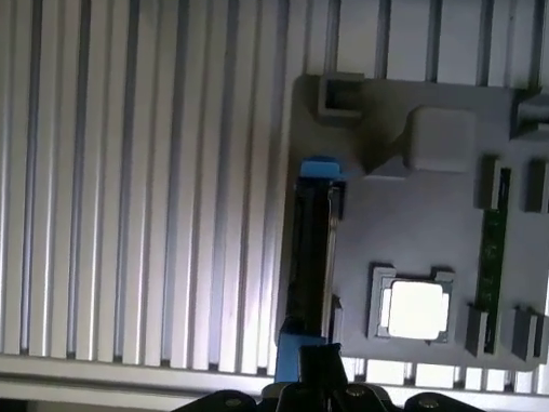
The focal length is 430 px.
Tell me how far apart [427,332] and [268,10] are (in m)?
0.329

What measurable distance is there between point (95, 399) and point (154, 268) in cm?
14.5

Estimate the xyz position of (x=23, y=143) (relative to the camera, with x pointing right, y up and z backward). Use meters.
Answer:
(-0.238, 0.059, -0.412)

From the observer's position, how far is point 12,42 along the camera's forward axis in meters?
0.413

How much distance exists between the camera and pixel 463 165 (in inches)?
8.57

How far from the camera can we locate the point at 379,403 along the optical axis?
0.106 metres

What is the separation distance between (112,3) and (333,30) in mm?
206

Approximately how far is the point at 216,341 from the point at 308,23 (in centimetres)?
31.1

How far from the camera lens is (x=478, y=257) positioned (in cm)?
39.6

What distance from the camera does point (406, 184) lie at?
398mm

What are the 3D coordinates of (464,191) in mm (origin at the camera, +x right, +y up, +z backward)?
(178, 13, -399)

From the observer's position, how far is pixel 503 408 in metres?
0.398

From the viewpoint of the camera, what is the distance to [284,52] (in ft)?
1.326

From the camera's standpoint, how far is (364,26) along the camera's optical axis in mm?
400

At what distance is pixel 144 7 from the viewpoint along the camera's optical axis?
0.406 metres

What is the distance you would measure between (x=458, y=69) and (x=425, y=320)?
0.765 feet

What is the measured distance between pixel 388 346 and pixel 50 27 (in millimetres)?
433

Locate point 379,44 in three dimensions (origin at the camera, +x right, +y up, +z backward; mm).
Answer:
(97, 148, -401)
